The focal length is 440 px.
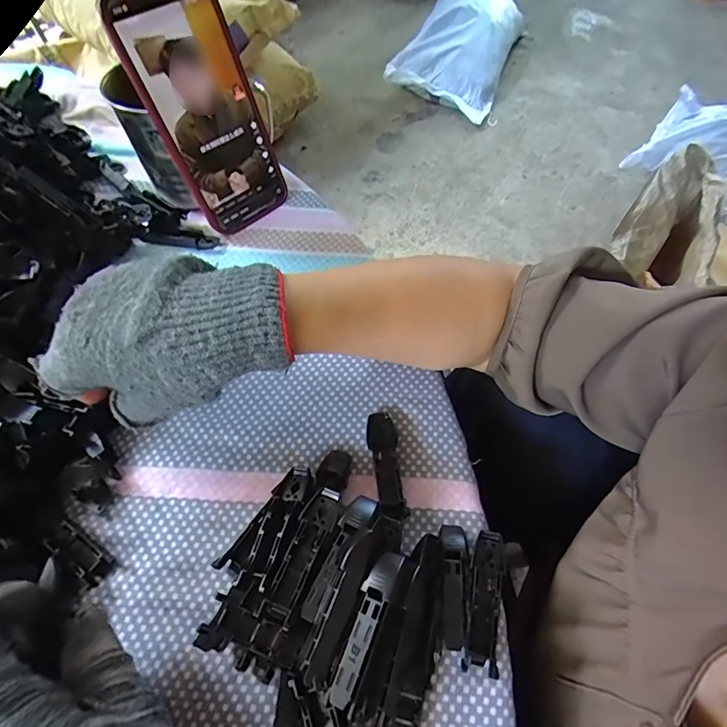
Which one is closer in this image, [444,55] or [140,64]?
[140,64]

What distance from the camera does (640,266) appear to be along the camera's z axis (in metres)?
0.69

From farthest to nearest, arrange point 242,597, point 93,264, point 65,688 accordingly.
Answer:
point 93,264 > point 242,597 > point 65,688

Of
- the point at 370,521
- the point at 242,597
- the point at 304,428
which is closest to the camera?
the point at 242,597

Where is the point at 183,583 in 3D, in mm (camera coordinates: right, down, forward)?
(-100, 123, 249)

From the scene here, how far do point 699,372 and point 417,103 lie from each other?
2102mm

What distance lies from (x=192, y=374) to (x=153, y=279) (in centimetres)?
5.0

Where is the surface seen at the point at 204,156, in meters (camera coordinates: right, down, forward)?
(-0.120, -0.157, 0.353)

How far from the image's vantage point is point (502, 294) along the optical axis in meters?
0.29

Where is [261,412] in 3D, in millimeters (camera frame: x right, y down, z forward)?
(-68, 34, 300)

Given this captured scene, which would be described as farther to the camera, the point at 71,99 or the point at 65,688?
the point at 71,99

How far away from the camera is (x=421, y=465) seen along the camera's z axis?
27.6cm

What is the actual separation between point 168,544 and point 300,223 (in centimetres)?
27.2

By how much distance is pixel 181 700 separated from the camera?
220mm

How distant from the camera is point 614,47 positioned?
2073 millimetres

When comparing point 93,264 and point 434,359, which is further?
point 93,264

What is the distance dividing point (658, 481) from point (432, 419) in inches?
5.21

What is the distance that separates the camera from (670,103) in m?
1.96

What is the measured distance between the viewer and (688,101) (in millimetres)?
1595

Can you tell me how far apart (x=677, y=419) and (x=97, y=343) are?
0.28m

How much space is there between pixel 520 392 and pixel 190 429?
0.723 feet

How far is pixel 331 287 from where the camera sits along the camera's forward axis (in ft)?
0.82

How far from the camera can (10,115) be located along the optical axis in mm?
377
